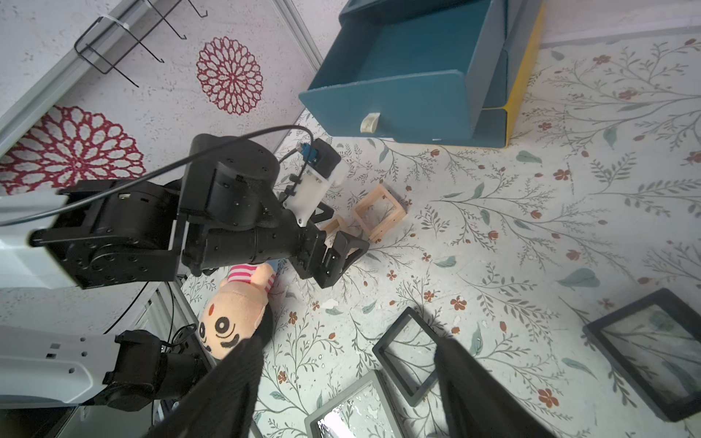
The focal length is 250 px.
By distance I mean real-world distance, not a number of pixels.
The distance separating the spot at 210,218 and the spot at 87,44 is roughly 0.518 m.
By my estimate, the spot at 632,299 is 0.233 m from the camera.
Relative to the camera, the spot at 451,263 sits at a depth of 0.327 m.
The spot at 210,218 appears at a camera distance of 0.204 m.
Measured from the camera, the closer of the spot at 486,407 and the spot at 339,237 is the spot at 486,407.
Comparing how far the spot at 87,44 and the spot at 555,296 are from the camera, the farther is the spot at 87,44.
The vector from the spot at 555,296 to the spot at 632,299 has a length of 0.057 m.
